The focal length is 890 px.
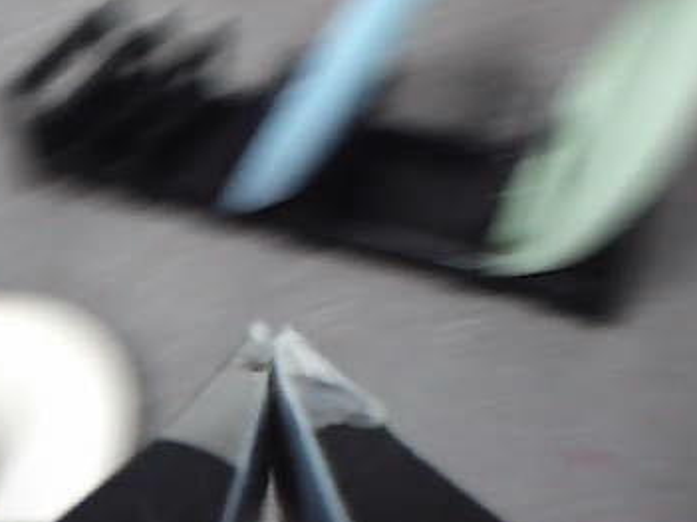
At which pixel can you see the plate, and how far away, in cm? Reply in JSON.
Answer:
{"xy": [20, 386], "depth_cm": 48.7}

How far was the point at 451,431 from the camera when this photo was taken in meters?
0.468

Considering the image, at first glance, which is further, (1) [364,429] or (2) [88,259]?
(2) [88,259]

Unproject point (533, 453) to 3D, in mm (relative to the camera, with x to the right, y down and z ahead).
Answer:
(90, 94, 459)

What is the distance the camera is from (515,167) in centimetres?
56.8

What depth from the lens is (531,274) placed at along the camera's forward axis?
51.2 centimetres

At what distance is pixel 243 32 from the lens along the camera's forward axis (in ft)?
2.361

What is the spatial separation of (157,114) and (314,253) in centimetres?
15.8

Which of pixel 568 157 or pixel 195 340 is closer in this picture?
pixel 568 157

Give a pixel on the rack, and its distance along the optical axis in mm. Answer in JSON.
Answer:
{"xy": [418, 207], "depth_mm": 571}

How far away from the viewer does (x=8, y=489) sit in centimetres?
45.0

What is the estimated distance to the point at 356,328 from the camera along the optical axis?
51.5cm

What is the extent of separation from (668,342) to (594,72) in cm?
15.0

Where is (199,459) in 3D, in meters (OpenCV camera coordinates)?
(-0.015, 0.020, 0.093)

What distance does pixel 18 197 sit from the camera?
596 mm

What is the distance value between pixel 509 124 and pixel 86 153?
29.3 centimetres

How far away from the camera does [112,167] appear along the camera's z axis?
0.577 meters

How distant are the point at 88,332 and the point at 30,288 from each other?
5.5 centimetres
